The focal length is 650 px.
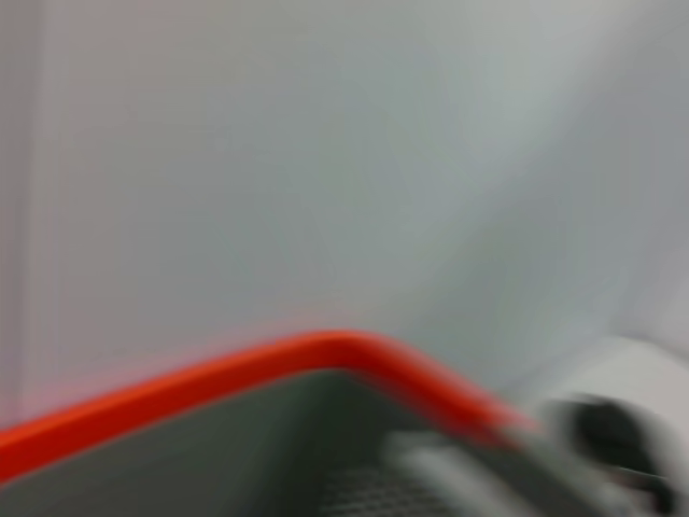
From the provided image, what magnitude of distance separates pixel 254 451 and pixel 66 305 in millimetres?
156

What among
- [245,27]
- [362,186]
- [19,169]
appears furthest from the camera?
[362,186]

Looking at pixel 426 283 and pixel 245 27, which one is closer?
pixel 245 27

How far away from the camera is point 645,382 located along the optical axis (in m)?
0.768

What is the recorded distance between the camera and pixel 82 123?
0.258 m

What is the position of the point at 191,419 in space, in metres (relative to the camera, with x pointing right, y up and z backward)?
(-0.078, -0.083, -0.350)

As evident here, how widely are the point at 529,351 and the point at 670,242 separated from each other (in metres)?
0.222

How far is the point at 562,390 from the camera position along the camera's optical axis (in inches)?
28.25

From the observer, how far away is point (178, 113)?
282mm

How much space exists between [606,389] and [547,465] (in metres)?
0.437

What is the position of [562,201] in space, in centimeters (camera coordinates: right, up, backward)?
(17.8, 4.8, -52.1)

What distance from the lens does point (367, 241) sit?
1.307 ft

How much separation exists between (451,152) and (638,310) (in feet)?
1.456

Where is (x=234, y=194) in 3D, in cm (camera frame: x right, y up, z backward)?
(-5.0, 3.3, -31.9)

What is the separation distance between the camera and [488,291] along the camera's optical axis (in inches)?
20.47

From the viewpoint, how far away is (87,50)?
250 mm

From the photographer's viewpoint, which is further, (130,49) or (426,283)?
(426,283)

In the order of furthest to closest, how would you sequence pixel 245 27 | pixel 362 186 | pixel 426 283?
pixel 426 283 → pixel 362 186 → pixel 245 27

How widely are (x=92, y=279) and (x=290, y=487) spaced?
215 millimetres

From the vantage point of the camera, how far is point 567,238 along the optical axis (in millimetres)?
559

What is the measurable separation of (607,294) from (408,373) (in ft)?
1.146

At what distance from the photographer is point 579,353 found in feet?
2.272

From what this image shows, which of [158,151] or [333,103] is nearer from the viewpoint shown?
[158,151]
